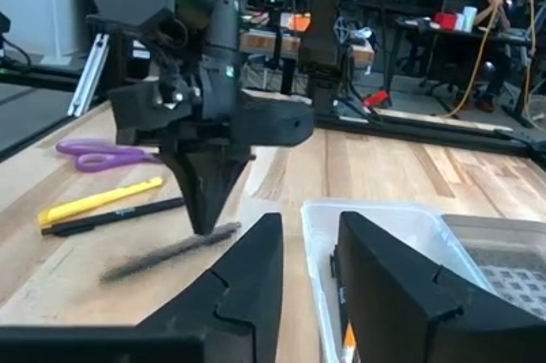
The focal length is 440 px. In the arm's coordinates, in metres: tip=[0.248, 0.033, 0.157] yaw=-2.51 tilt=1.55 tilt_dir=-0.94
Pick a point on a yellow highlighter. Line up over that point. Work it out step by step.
Yellow highlighter: pixel (57, 212)
Going straight down, the gripper lands: below the image
Offset right in the image ≈ -0.202 m
Offset up in the image ≈ 0.264 m
Image right, in the arm's axes = (cos(yaw), sin(yaw)) = (cos(-2.51), sin(-2.51)) = (-0.807, -0.590)
Image up, in the arm's axes = (-sin(yaw), cos(yaw)) = (0.590, -0.807)
Move = offset right × image right + offset up × image up = -0.202 × (-0.807, -0.590) + 0.264 × (0.590, -0.807) = (0.319, -0.094) m
Goal = tip + move = (0.248, 0.033) + (0.319, -0.094) = (0.567, -0.061) m
Length of the move = √(0.319² + (-0.094)²) = 0.333 m
Lined up to begin with (within 0.02 m)? 0.333 ≥ 0.02, so no
